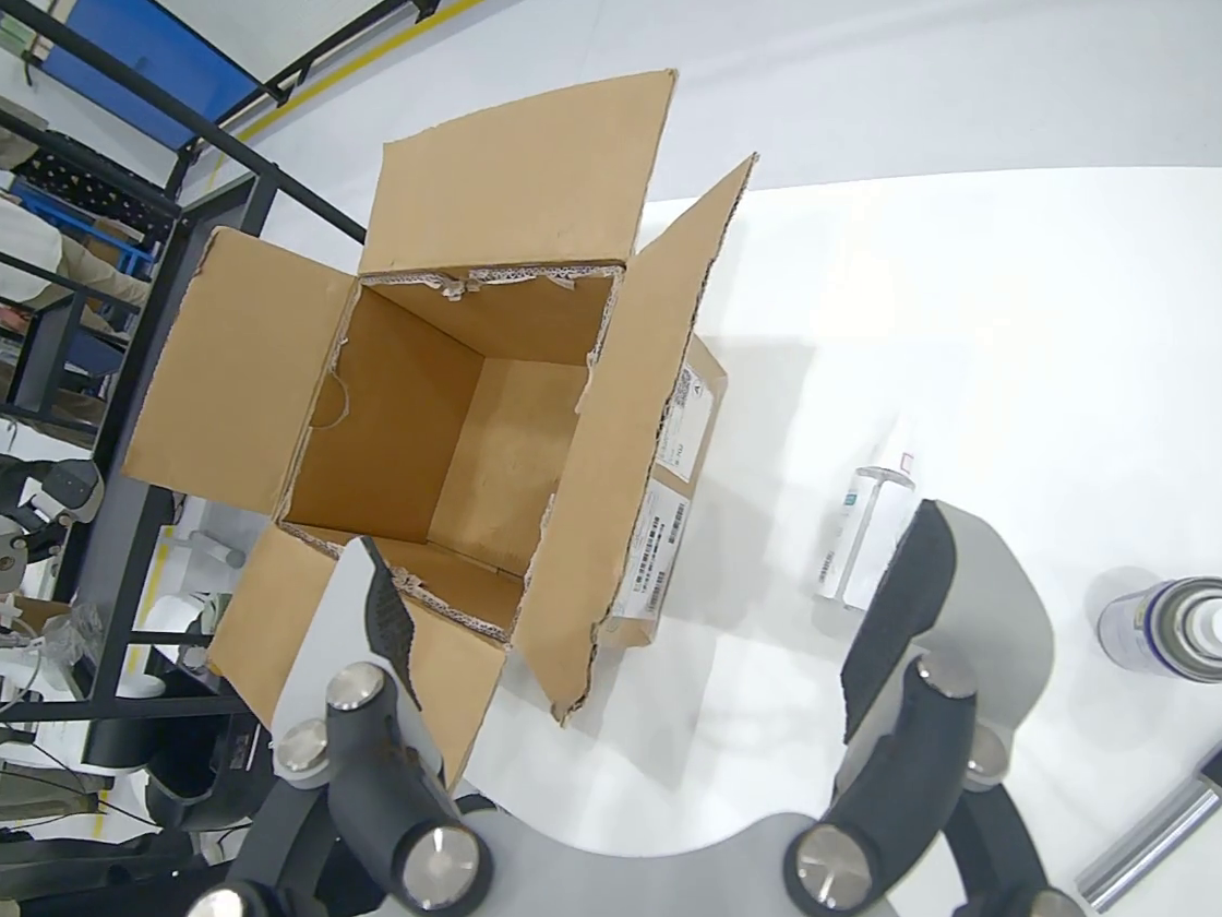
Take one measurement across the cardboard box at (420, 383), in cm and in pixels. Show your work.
Physical size ≈ 44.1 cm
Edges: (179, 313), (701, 466)
Apparent size = √((701 − 179)² + (466 − 313)²) = 544 px
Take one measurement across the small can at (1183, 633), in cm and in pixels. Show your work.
Physical size ≈ 4.0 cm
Edges: (1183, 579), (1183, 677)
Apparent size = 677 − 579 = 98 px
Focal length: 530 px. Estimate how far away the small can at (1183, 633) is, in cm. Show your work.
Distance from the camera = focal length × physical size ÷ apparent size = 530 × 4.0 ÷ 98 = 21.6 cm
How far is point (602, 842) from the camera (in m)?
0.404
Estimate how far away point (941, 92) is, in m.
1.088
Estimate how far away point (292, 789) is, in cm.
7.8
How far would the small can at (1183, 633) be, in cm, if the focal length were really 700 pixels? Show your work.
Distance from the camera = focal length × physical size ÷ apparent size = 700 × 4.0 ÷ 98 = 28.6 cm
